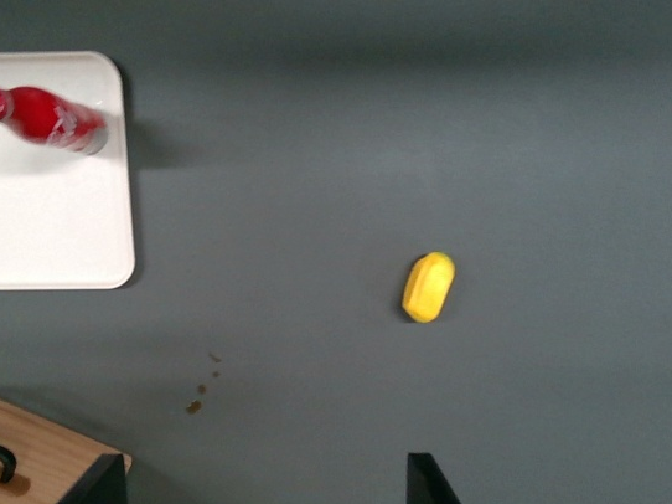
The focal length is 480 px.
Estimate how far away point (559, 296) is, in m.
0.585
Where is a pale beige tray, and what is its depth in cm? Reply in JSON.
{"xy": [0, 224], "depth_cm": 57.0}
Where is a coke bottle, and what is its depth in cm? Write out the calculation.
Location: (40, 118)
Edges: (25, 138), (43, 89)
Apparent span = sqrt((43 - 25)^2 + (138 - 89)^2) = 52 px
Actual span: about 4.9 cm
Depth = focal length * actual span / apparent span = 480 * 4.9 / 52 = 45.2 cm
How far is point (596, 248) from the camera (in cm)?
57.4
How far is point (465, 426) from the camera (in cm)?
61.9
